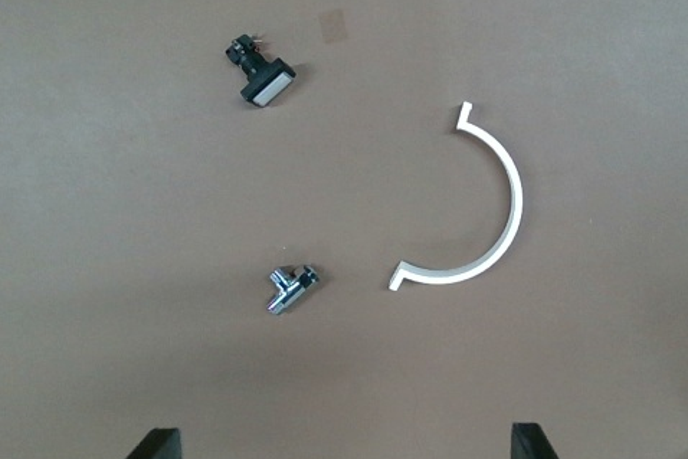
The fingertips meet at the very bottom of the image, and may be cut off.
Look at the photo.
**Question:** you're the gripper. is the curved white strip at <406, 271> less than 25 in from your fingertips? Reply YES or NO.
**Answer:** YES

